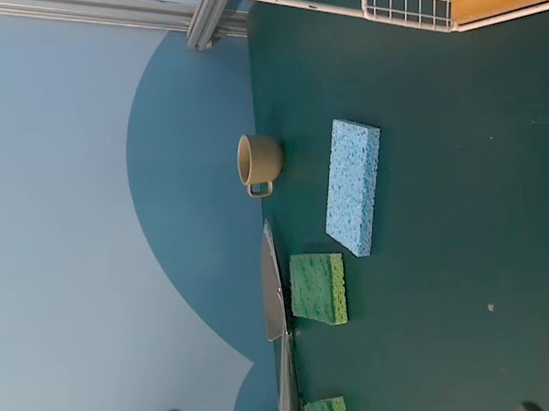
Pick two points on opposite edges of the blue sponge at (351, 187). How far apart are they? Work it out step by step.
Actual size ≈ 11.9 cm
Edge pixels: (347, 248), (356, 124)
Size in pixels = sqrt((356 - 347)^2 + (248 - 124)^2) = 124 px
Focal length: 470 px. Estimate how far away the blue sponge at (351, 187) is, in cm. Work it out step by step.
Depth = focal length * actual size / size in pixels = 470 * 11.9 / 124 = 45.1 cm
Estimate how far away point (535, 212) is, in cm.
29.5
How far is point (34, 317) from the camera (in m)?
0.679
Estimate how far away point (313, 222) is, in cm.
59.4
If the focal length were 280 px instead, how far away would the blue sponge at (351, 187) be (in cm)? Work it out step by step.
Depth = focal length * actual size / size in pixels = 280 * 11.9 / 124 = 26.9 cm
